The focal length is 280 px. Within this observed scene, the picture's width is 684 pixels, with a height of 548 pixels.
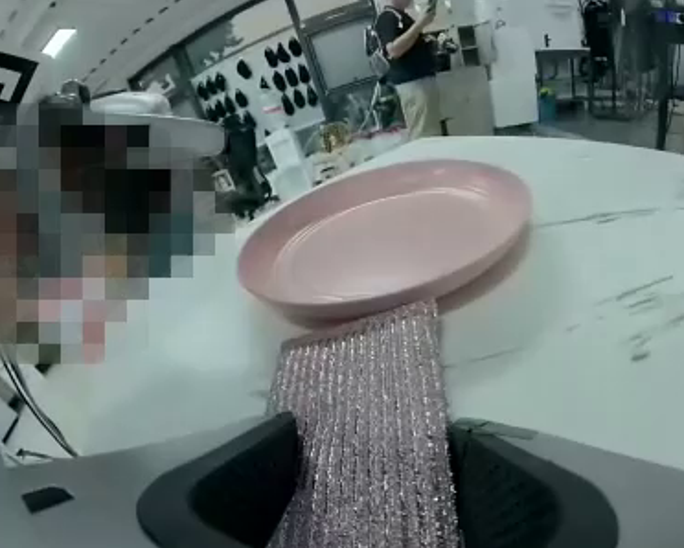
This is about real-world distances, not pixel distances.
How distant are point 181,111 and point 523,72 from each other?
435.5cm

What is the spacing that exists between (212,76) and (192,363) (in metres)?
4.401

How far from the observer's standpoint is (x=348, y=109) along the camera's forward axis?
325.8cm

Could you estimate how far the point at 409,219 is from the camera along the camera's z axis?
25.7 centimetres

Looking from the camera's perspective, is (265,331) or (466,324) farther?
(265,331)

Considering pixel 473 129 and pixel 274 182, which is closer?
pixel 473 129

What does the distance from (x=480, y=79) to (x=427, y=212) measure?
306.0 centimetres

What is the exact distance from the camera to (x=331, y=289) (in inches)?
7.92

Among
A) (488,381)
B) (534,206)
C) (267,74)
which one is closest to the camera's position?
(488,381)

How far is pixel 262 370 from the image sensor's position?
163 mm

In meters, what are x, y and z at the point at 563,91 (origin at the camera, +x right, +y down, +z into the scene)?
(2.553, -2.225, 2.337)

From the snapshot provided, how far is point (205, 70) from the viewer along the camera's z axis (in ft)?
10.373

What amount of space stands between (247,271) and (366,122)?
365.7cm

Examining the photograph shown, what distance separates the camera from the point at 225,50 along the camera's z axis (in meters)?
2.999

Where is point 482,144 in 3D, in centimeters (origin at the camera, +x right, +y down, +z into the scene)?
(24.7, -23.6, 43.3)

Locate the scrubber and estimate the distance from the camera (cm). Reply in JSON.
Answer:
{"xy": [357, 379], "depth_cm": 12.5}

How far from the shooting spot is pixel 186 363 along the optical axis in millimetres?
197

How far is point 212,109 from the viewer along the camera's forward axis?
11.293 ft
